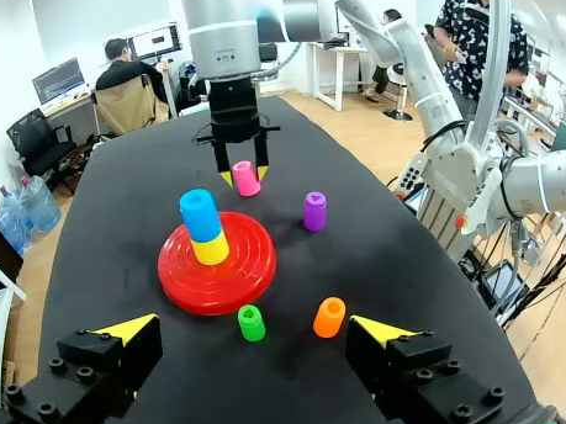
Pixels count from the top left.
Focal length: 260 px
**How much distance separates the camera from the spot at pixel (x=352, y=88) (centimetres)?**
Around 284.2 cm.

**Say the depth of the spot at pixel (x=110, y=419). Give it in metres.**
Somewhere near 0.183 m.

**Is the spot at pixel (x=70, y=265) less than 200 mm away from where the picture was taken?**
Nope.

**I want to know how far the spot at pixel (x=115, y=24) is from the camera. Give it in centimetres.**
Around 186.3 cm.

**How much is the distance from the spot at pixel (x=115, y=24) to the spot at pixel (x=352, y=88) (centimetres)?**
Best guess: 288.3 cm.

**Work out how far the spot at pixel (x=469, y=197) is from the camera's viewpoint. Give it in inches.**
The depth is 19.2 in.

